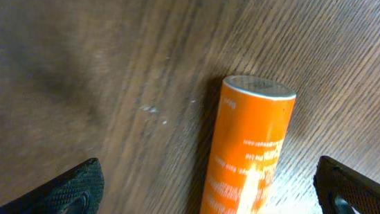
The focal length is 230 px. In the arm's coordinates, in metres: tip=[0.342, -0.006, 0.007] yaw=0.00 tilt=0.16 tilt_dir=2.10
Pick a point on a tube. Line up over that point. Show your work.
Tube: at (251, 147)
Where the gripper would land: (209, 169)
Error right in the picture ≈ 0.015 m
Error up in the picture ≈ 0.018 m
Picture right, in the arm's axes = (cos(yaw), sin(yaw)) = (cos(0.00), sin(0.00)) = (1.000, 0.000)
Picture up, in the arm's axes = (-sin(yaw), cos(yaw)) = (0.000, 1.000)
Move = error right · picture right + error up · picture up = 0.015 · (1.000, 0.000) + 0.018 · (0.000, 1.000) = (0.015, 0.018) m
Target = tip + move = (0.342, -0.006) + (0.015, 0.018) = (0.357, 0.012) m
Length of the move = √(0.015² + 0.018²) = 0.023 m
Lined up before moving (within 0.02 m)? 0.023 ≥ 0.02, so no
